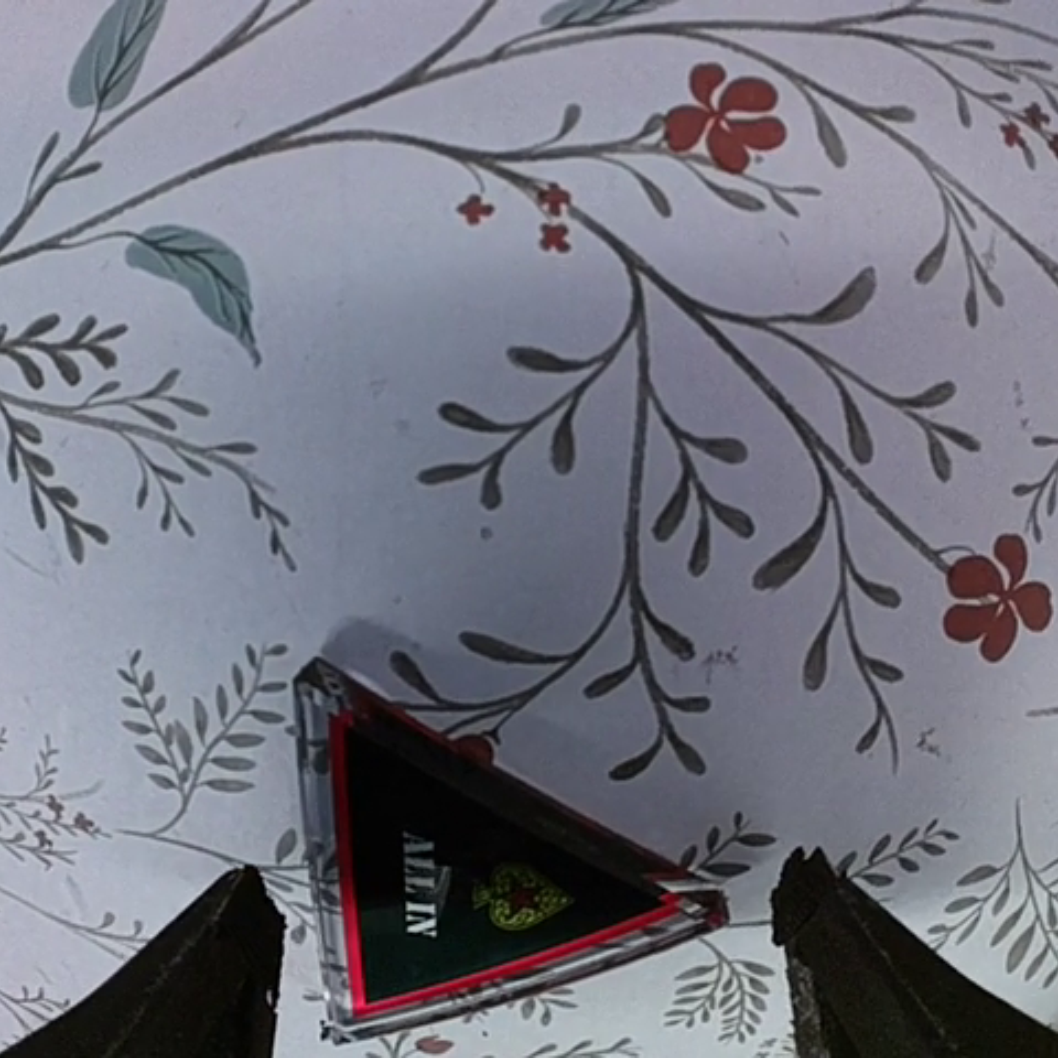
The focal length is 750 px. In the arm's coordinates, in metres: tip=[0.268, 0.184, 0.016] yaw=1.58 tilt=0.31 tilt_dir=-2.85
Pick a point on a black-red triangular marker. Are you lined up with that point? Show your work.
Black-red triangular marker: at (468, 893)
Where the gripper would land: (528, 885)
Gap right in the picture: about -0.009 m
Gap up in the picture: about -0.002 m
Picture right, in the arm's axes = (cos(yaw), sin(yaw)) = (cos(1.58), sin(1.58)) = (-0.009, 1.000)
Picture up, in the arm's axes = (-sin(yaw), cos(yaw)) = (-1.000, -0.009)
Move = gap right * picture right + gap up * picture up = -0.009 * (-0.009, 1.000) + (-0.002) * (-1.000, -0.009) = (0.002, -0.009) m
Goal = tip + move = (0.268, 0.184) + (0.002, -0.009) = (0.270, 0.175) m
Distance to move = sqrt(0.002^2 + (-0.009)^2) = 0.009 m
Lined up (within 0.02 m)? 0.009 < 0.02, so yes
